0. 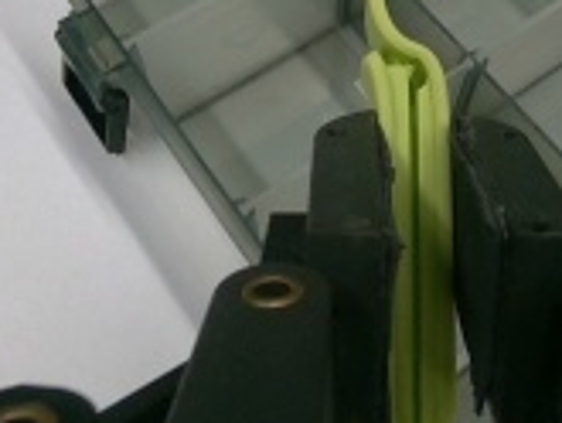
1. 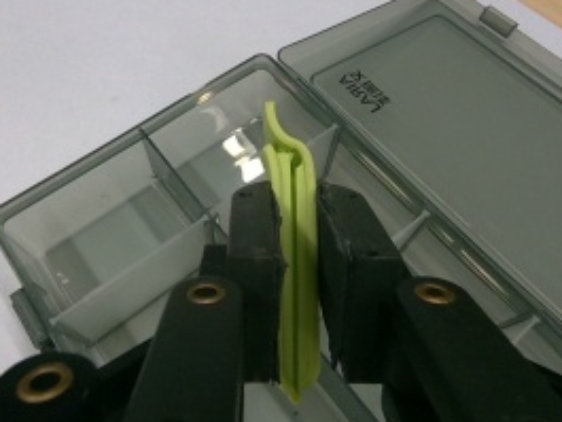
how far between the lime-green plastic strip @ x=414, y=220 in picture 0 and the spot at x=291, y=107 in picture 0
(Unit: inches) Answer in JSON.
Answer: {"answer_in": 4.7}
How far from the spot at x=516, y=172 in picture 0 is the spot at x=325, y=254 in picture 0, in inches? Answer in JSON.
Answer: {"answer_in": 1.0}
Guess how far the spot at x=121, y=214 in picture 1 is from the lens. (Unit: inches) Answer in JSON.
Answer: {"answer_in": 8.1}
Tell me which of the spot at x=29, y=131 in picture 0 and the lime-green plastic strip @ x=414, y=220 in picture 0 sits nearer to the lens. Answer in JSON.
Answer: {"answer": "lime-green plastic strip @ x=414, y=220 in picture 0"}
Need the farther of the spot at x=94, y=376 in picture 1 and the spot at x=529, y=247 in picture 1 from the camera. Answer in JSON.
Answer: {"answer": "spot at x=529, y=247 in picture 1"}
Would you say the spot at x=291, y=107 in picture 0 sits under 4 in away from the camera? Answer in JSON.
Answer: {"answer": false}
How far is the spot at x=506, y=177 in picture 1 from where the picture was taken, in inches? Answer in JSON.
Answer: {"answer_in": 8.7}
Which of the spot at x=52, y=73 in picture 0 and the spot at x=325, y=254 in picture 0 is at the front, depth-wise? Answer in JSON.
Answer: {"answer": "spot at x=325, y=254 in picture 0"}
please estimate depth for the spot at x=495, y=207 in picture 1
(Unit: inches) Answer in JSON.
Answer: {"answer_in": 8.4}
